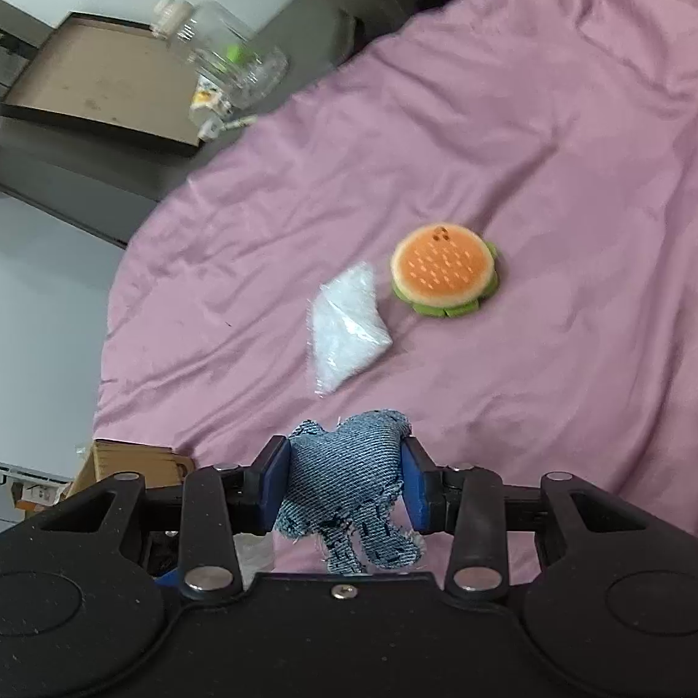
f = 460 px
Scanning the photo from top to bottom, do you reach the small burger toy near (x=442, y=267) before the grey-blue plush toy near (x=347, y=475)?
yes
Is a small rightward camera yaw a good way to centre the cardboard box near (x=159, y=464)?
no
